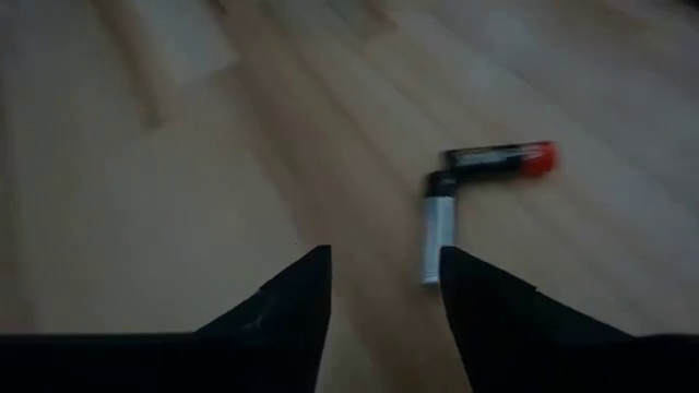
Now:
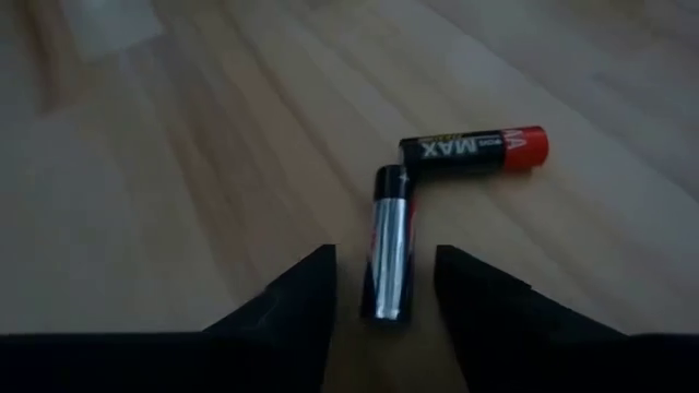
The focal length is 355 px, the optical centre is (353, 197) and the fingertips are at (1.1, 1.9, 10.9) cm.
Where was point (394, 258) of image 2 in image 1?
[443, 239]
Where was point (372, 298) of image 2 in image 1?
[423, 268]
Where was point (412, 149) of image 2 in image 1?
[453, 158]
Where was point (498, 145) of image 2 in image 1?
[516, 157]
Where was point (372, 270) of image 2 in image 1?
[424, 248]
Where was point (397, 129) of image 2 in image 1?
[437, 141]
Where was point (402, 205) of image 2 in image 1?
[447, 201]
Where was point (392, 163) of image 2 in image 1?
[437, 169]
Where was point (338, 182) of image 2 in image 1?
[394, 183]
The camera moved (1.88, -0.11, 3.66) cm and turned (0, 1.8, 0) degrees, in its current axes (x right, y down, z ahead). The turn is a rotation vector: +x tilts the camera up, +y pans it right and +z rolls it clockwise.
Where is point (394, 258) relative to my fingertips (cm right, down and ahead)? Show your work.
In image 1: (443, 239)
Lens distortion: small
Corrected for the turn = (443, 239) rotated by (0, -1.8, 0) degrees = (431, 239)
Shift in x = 431 - 394 = 37 px
Pixels from centre = 431 - 353 = 78 px
Depth = (focal length * move right - pixels from centre * move ahead) / shift = (355 * 1.88 - 78 * 3.66) / 37 = (667.4 - 285.48) / 37 = 381.92 / 37 = 10.3 cm
Right of the camera = (x - centre x) * depth / focal length = (394 - 353) * 10.3 / 355 = 1.2 cm
Down from the camera = (y - centre y) * depth / focal length = (258 - 197) * 10.3 / 355 = 1.8 cm
Offset = (right, down, depth) - fingertips = (1.2, 1.8, 10.3) - (1.1, 1.9, 10.9) = (0.1, -0.1, -0.6) cm
Between the fingers? yes
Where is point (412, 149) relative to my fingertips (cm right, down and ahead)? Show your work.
In image 1: (453, 158)
Lens distortion: small
Corrected for the turn = (453, 158) rotated by (0, -1.8, 0) degrees = (441, 158)
Shift in x = 441 - 412 = 29 px
Pixels from centre = 441 - 353 = 88 px
Depth = (focal length * move right - pixels from centre * move ahead) / shift = (355 * 1.88 - 88 * 3.66) / 29 = (667.4 - 322.08) / 29 = 345.32 / 29 = 11.9 cm
Right of the camera = (x - centre x) * depth / focal length = (412 - 353) * 11.9 / 355 = 2.0 cm
Down from the camera = (y - centre y) * depth / focal length = (149 - 197) * 11.9 / 355 = -1.6 cm
Offset = (right, down, depth) - fingertips = (2.0, -1.6, 11.9) - (1.1, 1.9, 10.9) = (0.9, -3.5, 1.0) cm
Between the fingers? no
